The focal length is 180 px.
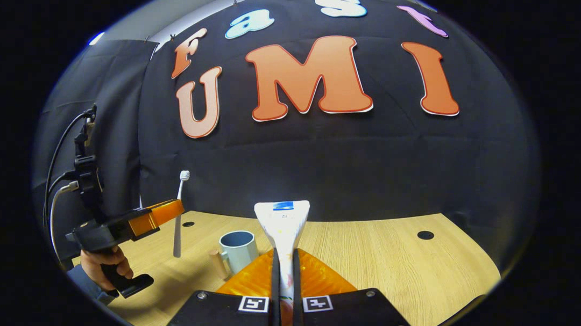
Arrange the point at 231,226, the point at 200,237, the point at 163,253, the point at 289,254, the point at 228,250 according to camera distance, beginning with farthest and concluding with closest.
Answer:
the point at 231,226 > the point at 200,237 > the point at 163,253 > the point at 228,250 > the point at 289,254

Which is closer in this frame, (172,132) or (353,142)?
(353,142)

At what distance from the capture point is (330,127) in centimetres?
45.8

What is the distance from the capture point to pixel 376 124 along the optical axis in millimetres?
414

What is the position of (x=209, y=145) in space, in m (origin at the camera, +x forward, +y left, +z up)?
(0.613, 0.309, 0.080)

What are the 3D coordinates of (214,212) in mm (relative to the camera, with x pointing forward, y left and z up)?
(696, 340, -251)

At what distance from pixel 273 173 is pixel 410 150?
0.428 metres

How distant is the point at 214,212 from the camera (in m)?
0.695

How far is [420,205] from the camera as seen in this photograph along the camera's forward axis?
1.393 feet

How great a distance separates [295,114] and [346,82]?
0.180 meters

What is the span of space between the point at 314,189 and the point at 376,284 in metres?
0.362

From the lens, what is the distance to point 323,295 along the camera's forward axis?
64 millimetres

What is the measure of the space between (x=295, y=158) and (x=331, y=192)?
0.528 ft

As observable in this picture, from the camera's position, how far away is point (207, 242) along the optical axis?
0.461 meters

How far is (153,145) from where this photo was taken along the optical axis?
68.2cm

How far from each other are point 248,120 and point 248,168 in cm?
18.5

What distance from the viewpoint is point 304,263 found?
105 mm

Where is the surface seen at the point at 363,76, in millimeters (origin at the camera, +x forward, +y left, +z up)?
(386, -200, 272)

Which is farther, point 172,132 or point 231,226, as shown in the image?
point 172,132

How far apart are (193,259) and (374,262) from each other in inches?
18.52

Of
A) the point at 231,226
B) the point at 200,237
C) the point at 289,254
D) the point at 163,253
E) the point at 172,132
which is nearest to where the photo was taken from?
the point at 289,254

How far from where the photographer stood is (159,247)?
0.398 metres
